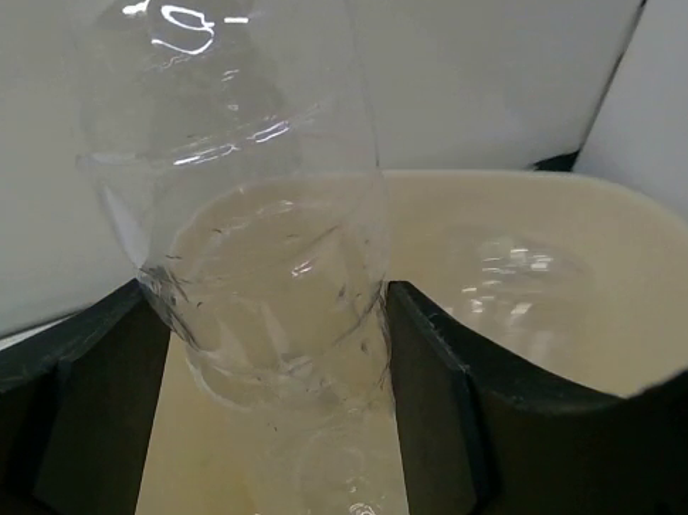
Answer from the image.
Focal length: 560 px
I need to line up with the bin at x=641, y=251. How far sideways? Right 14.3 centimeters.
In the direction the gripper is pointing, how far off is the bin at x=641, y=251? 5.3 centimeters.
